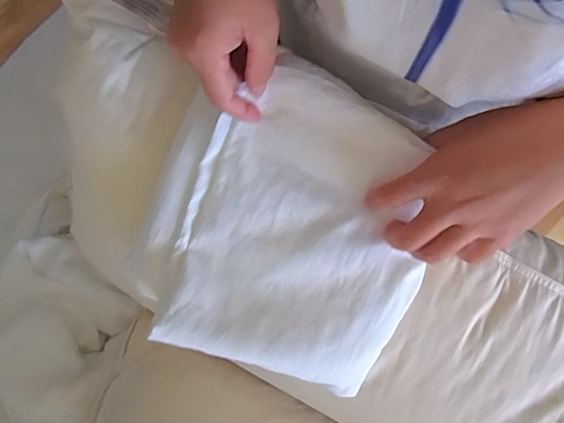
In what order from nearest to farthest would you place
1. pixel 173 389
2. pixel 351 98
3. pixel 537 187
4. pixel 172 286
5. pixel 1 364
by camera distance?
pixel 537 187
pixel 351 98
pixel 172 286
pixel 173 389
pixel 1 364

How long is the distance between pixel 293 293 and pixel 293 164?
4.01 inches

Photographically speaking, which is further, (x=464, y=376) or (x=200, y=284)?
(x=464, y=376)

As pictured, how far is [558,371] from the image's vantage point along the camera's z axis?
1.230 ft

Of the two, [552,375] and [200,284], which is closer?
[200,284]

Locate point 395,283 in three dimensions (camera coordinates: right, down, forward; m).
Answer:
(0.089, 0.057, 0.348)

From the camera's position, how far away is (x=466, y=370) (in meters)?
0.374

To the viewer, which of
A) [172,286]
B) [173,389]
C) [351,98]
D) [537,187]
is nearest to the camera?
[537,187]

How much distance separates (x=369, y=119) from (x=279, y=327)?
0.170 m

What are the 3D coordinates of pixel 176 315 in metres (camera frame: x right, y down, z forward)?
(-0.079, 0.078, 0.323)

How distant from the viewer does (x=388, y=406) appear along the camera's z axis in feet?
1.295

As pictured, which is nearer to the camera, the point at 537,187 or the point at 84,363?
the point at 537,187

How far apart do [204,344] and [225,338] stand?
0.016 m

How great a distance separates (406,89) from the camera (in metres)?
0.314

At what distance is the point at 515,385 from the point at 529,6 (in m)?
0.318

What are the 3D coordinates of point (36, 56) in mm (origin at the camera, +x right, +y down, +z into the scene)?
(-408, -257, 705)

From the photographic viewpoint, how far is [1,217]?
0.688 meters

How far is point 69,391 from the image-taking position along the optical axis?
494mm

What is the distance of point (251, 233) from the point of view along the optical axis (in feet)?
1.127

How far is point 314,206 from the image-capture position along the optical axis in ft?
1.132

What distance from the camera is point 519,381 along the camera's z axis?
0.373 metres

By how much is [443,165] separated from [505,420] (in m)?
0.249

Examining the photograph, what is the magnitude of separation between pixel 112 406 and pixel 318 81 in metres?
0.391
